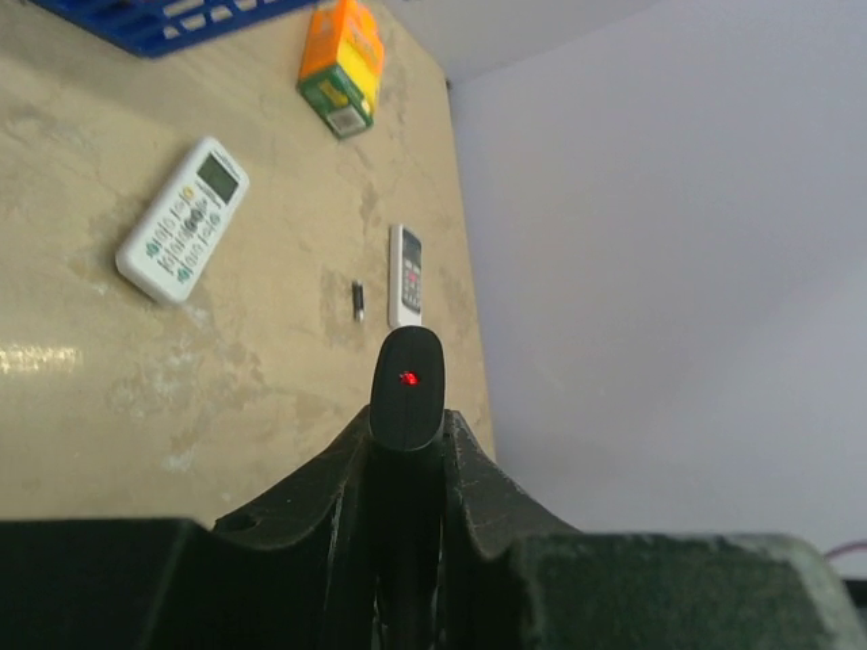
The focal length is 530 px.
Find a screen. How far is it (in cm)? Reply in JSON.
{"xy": [217, 178], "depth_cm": 38.4}
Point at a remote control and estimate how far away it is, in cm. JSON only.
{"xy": [405, 280], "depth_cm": 62.5}
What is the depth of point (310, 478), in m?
0.09
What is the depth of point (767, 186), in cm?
71.7
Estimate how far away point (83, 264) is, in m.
0.31
